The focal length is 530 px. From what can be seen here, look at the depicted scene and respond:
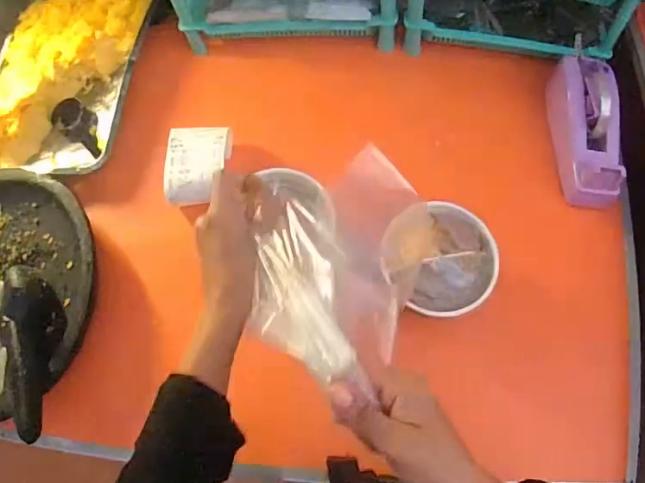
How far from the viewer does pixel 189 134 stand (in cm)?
66.6

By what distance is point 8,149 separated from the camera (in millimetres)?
694

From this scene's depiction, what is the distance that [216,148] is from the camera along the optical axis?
655 millimetres

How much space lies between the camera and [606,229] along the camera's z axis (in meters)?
0.62

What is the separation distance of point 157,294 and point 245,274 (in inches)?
11.42

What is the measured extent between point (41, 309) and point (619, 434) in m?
0.71

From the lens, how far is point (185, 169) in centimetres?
64.4

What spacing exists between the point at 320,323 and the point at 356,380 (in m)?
0.04

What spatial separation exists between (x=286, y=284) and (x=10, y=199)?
520mm

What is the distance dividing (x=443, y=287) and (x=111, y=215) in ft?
1.45

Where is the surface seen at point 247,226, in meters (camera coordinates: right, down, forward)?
(-0.058, -0.012, 0.410)

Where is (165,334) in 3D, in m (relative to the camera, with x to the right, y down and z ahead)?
(-0.190, 0.109, 0.618)

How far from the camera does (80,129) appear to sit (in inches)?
28.16

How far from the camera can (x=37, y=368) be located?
52.6cm

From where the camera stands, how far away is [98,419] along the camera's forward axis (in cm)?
57.7

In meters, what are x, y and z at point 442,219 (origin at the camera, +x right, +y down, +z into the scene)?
(0.131, -0.026, 0.579)

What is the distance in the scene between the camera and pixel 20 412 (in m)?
0.49
